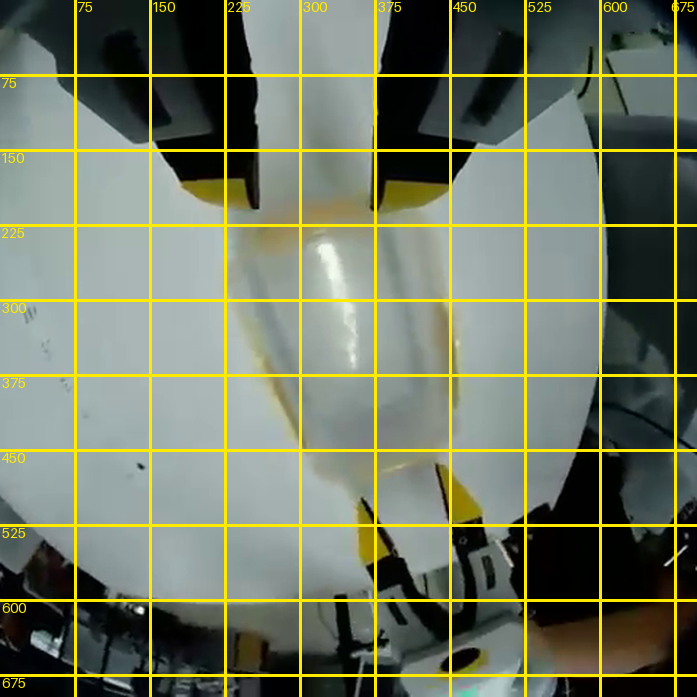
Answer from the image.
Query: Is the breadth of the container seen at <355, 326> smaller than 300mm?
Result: yep
